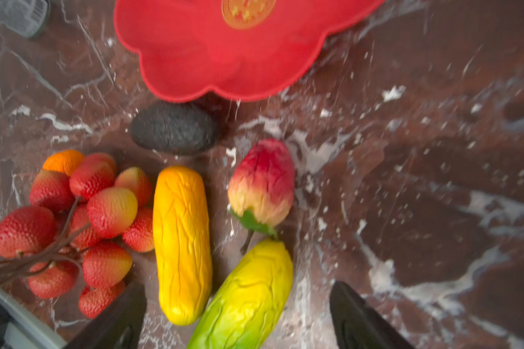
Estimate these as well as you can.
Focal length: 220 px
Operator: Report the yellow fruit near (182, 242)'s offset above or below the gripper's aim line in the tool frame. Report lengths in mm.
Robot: 48mm down
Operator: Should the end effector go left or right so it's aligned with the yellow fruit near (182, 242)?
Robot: left
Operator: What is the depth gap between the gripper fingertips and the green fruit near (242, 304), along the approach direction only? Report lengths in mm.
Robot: approx. 27mm
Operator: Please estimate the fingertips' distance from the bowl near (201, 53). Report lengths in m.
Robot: approx. 0.217m
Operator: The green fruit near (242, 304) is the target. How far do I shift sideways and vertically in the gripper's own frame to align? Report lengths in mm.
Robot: 6mm right, 49mm down
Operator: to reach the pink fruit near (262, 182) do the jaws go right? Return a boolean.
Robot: true
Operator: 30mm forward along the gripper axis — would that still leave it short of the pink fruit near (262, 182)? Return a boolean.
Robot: true
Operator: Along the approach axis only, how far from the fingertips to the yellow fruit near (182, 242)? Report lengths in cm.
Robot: approx. 7.4cm
